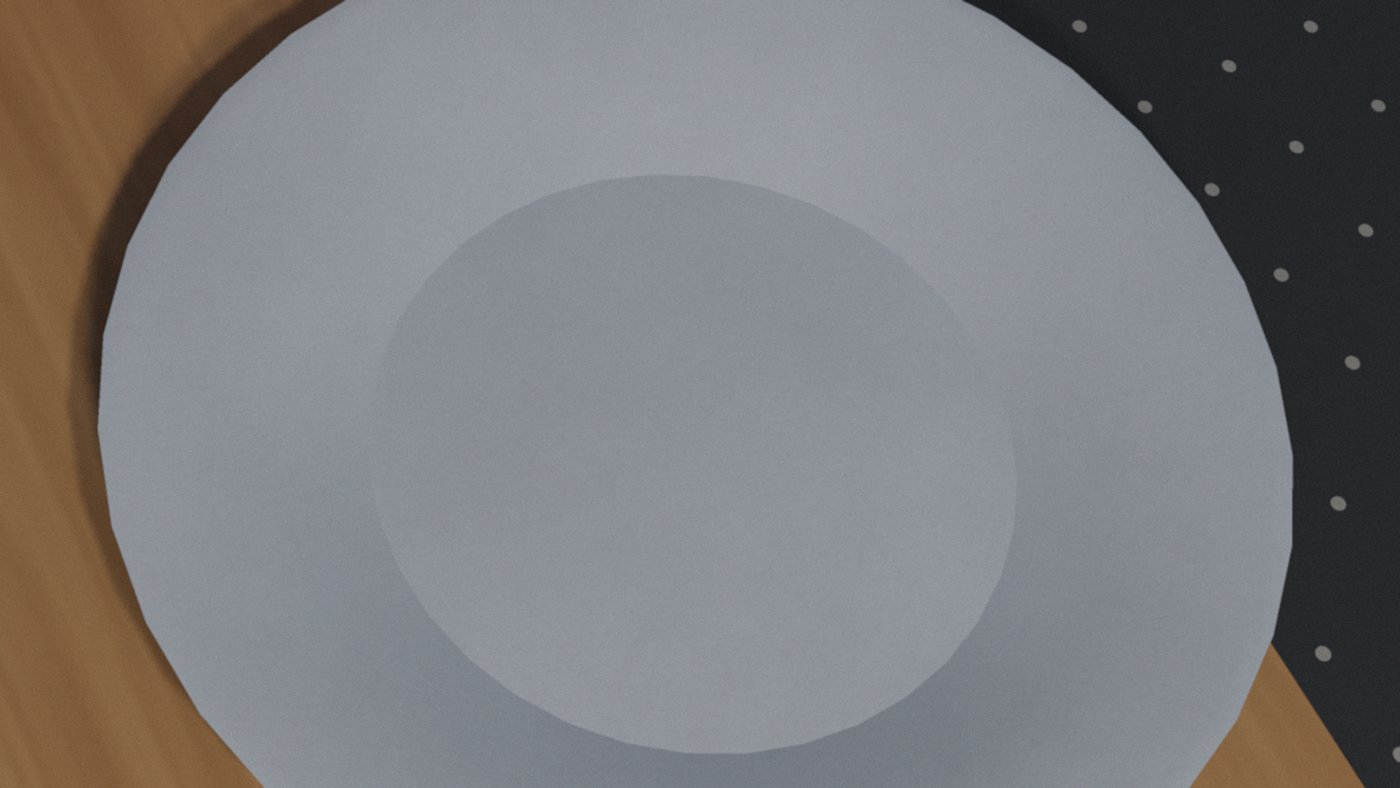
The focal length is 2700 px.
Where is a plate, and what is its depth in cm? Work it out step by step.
Location: (691, 409)
Endpoints: (100, 393), (1280, 393)
Size in the image = 1280 − 100 = 1180 px
Actual size ≈ 16.5 cm
Depth = focal length × actual size / size in the image = 2700 × 16.5 / 1180 = 37.8 cm
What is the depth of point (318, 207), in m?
0.387
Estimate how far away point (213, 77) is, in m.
0.410
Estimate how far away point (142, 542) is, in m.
0.350
